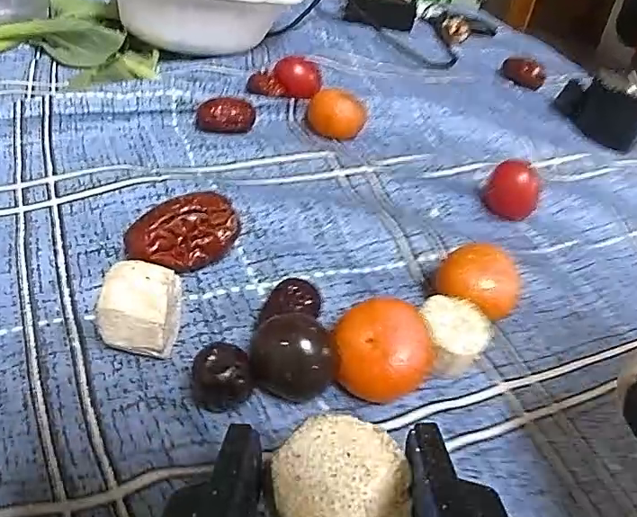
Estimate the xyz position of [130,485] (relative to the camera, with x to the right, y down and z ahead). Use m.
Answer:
(-0.052, 0.062, 0.137)

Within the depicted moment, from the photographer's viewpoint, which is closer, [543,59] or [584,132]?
[584,132]

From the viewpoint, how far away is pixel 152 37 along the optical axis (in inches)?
13.75

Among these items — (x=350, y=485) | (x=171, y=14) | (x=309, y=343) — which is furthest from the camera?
(x=171, y=14)

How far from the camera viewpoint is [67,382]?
0.158 meters

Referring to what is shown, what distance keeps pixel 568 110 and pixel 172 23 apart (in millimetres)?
338

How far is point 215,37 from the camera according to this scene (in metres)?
0.355

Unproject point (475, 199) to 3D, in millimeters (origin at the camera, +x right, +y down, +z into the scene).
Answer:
(86, -33, 295)

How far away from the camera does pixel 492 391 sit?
191 mm

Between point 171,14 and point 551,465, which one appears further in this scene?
point 171,14

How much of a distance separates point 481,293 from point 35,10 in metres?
0.390

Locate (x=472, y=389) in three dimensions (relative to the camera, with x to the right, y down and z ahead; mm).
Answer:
(55, 47, 190)

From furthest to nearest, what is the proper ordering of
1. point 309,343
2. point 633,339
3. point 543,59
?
1. point 543,59
2. point 633,339
3. point 309,343

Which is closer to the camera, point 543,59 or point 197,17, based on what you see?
point 197,17

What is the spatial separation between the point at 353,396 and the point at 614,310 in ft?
0.496

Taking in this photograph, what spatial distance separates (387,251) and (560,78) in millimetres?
405

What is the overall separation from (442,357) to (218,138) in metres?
0.171

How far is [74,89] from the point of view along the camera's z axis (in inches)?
11.99

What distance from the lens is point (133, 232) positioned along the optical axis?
194 millimetres

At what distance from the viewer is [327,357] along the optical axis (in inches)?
6.40

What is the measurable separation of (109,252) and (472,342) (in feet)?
0.459

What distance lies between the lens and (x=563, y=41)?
13.778 ft

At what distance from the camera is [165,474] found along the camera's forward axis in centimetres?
14.2
